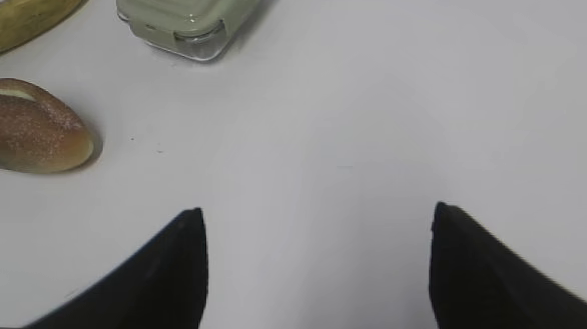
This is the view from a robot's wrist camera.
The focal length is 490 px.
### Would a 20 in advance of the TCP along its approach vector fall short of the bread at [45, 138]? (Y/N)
N.

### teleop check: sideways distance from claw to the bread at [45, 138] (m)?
0.194 m left.

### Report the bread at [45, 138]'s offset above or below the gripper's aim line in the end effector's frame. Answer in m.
0.075 m down.

